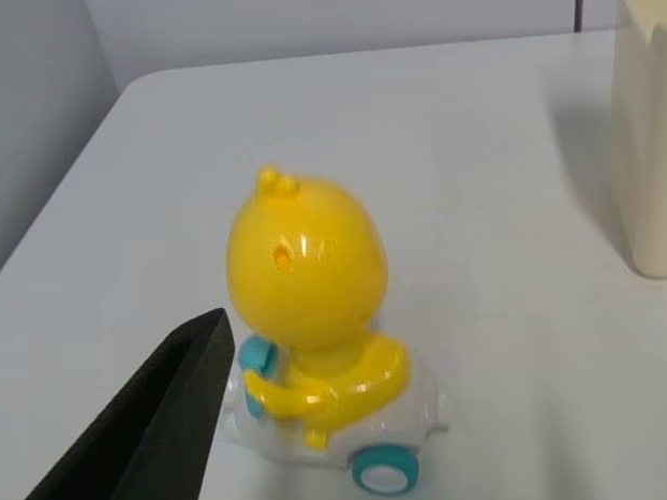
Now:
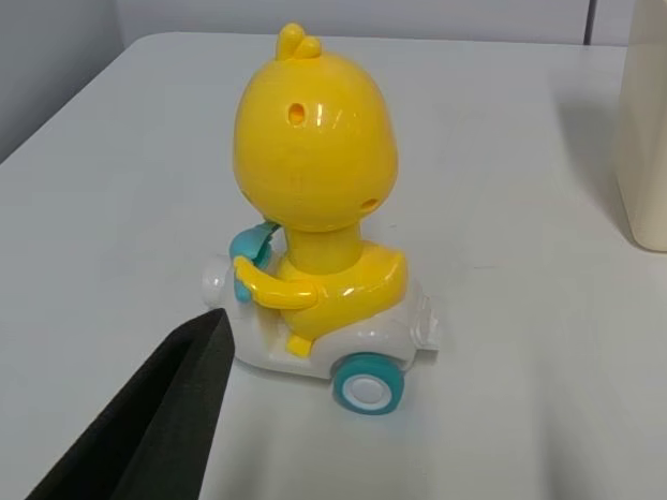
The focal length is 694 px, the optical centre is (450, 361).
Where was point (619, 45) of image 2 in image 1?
[608, 29]
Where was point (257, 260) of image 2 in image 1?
[265, 369]
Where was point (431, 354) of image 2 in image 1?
[442, 429]
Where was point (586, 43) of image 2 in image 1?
[576, 30]
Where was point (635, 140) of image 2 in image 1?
[628, 167]
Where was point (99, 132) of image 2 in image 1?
[103, 200]
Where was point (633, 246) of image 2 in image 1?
[635, 274]
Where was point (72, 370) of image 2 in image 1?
hidden
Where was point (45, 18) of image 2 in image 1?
[36, 86]
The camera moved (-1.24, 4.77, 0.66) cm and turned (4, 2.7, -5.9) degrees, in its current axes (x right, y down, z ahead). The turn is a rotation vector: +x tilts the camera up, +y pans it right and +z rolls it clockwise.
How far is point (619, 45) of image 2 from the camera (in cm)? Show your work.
Match in image 1: (608, 29)
Lens distortion: small
Without the rotation = (608, 29) rotated by (-4, -2.7, 5.9) degrees = (599, 105)
Parallax in y = 105 − 45 = 60 px
Pixels from centre = 105 − 361 = -256 px
Depth = (focal length × move down − pixels from centre × move ahead) / parallax = (694 × 4.77 − (-256) × 0.66) / 60 = (3310.38 − (-168.96)) / 60 = 3479.34 / 60 = 58.0 cm
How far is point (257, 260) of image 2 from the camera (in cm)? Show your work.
Match in image 1: (265, 369)
Lens distortion: small
Without the rotation = (265, 369) rotated by (-4, -2.7, 5.9) degrees = (227, 397)
Parallax in y = 397 − 260 = 137 px
Pixels from centre = 397 − 361 = 36 px
Depth = (focal length × move down − pixels from centre × move ahead) / parallax = (694 × 4.77 − 36 × 0.66) / 137 = (3310.38 − 23.76) / 137 = 3286.62 / 137 = 24.0 cm
